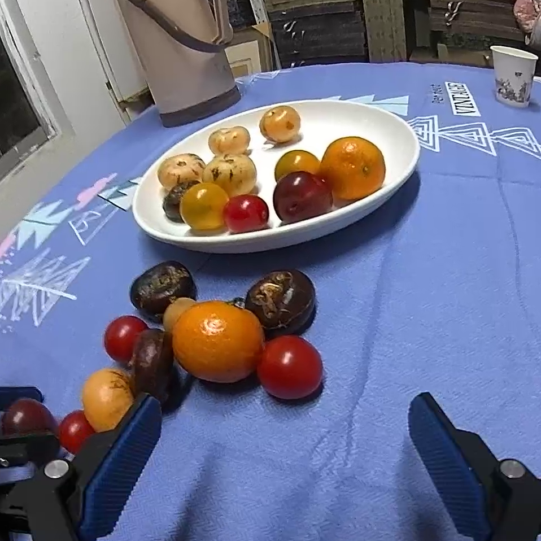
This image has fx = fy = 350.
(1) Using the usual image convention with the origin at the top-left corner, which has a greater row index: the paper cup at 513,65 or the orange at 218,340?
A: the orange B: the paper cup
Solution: A
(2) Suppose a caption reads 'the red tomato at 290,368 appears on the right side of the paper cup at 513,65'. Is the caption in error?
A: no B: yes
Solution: B
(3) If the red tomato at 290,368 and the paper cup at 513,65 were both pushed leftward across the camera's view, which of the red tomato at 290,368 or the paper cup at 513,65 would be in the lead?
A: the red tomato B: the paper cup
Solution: A
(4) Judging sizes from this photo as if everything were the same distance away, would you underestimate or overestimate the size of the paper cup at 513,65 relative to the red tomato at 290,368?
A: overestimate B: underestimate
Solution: B
